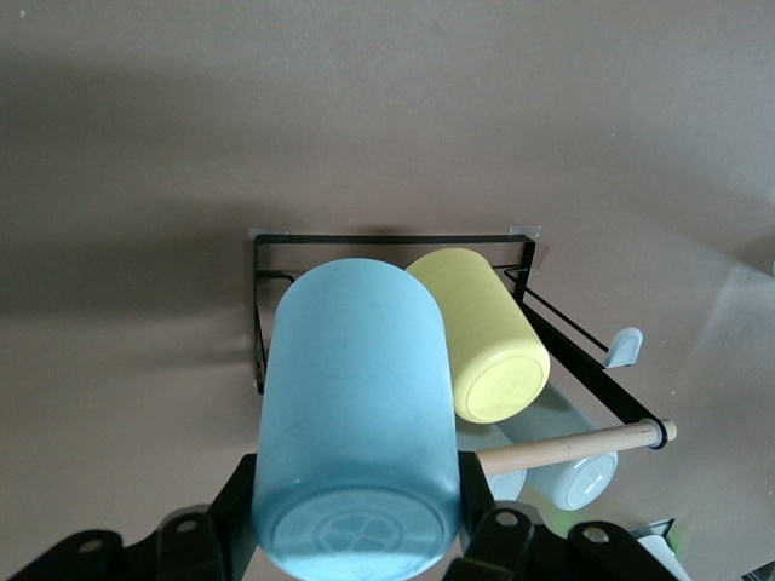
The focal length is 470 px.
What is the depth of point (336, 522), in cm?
11.7
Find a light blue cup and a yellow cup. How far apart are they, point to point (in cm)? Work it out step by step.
Light blue cup: pixel (356, 489), depth ≈ 11.2 cm
Yellow cup: pixel (499, 357), depth ≈ 22.0 cm
Gap across the image ≈ 6.1 cm
Depth gap = 22.0 − 11.2 = 10.8 cm
Total distance = √(gap across the image² + depth gap²) = √(6.1² + 10.8²) = 12.4 cm
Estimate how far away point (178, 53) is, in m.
0.267
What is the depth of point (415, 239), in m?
0.373
